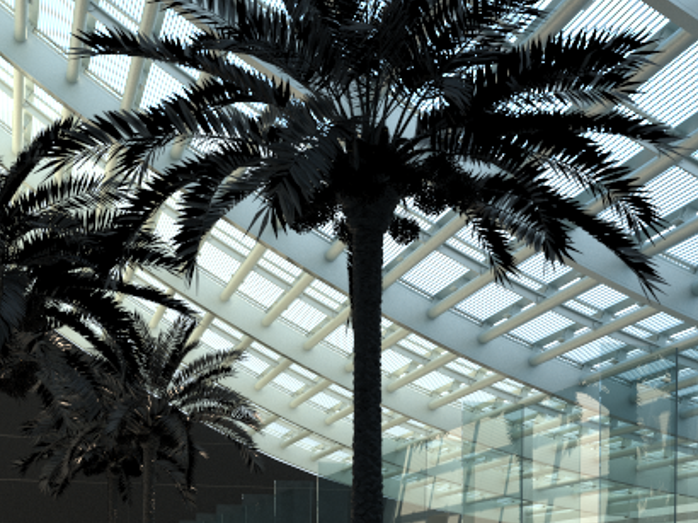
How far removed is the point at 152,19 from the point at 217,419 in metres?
12.5

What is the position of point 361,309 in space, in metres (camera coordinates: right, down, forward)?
(0.11, 0.40, 12.44)

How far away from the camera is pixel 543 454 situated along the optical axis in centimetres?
1144

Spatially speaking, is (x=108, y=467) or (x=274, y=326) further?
(x=108, y=467)

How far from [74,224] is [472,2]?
6105 mm

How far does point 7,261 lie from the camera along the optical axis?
18378 mm

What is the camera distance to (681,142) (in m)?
15.8

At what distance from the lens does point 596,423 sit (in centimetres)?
1046

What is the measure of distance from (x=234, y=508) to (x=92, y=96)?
704 centimetres

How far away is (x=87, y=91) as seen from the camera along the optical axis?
24332mm

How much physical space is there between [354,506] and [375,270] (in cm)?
196

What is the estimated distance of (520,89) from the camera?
1195 centimetres

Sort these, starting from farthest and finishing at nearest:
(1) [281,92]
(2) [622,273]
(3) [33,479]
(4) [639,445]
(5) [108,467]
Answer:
(3) [33,479] > (5) [108,467] > (2) [622,273] > (1) [281,92] > (4) [639,445]

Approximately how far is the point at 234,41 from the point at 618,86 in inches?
151

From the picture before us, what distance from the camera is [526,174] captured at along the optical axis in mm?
11608

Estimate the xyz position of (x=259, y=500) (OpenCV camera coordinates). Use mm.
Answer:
(-1389, 3620, 22734)

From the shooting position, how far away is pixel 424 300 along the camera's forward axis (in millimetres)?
24866

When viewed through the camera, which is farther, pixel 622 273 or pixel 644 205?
pixel 622 273

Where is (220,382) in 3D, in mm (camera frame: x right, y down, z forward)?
(-3102, 2890, 36127)

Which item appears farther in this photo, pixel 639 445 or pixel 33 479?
pixel 33 479

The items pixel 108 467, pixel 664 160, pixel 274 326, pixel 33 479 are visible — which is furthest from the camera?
pixel 33 479

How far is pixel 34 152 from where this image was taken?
16522 millimetres

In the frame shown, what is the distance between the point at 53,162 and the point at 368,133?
2.55 metres
